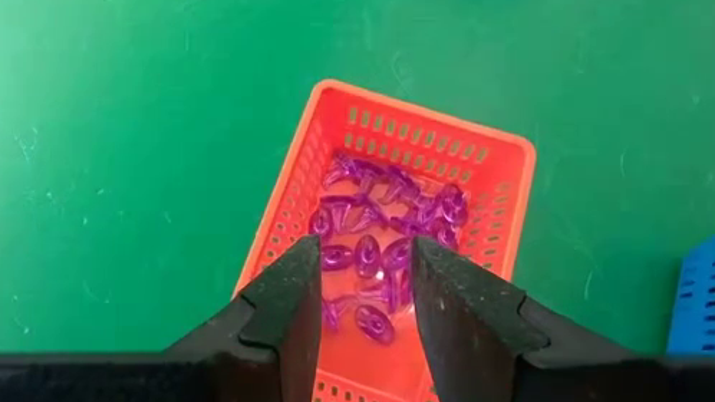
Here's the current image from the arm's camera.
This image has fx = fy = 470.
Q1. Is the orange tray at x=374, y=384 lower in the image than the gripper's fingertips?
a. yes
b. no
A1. a

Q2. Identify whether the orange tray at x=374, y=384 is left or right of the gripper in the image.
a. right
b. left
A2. a

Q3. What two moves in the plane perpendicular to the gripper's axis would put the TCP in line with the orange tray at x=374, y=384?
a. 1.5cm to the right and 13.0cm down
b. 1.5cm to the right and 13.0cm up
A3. a

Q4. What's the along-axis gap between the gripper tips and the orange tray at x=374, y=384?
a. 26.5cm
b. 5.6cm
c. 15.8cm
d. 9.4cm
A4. d

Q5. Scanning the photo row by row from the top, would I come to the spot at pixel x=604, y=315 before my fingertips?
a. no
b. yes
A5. a

